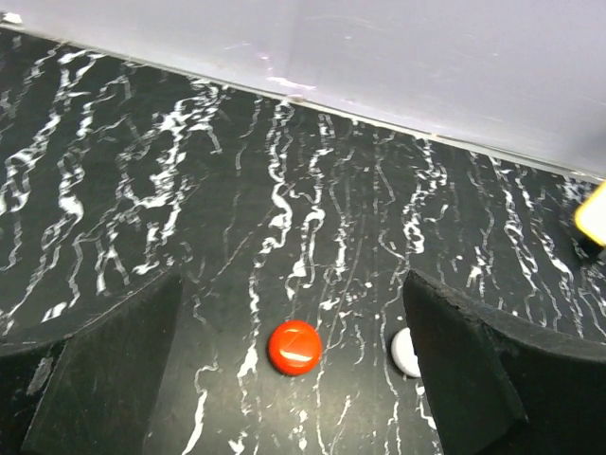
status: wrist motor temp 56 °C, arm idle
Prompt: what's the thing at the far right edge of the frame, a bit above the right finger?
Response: It's a partly cut-off yellow object with a dark part under it.

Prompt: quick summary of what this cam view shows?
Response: Two dark gripper fingers over a black surface with white marble-like veins, with a round red object and a round white one near the fingers, a yellow object at the right edge and a pale wall or panel behind.

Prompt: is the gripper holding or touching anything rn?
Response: No, nothing in its grasp

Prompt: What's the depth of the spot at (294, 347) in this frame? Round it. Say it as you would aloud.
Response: Thirty-four centimetres

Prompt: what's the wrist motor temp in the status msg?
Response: 56 °C

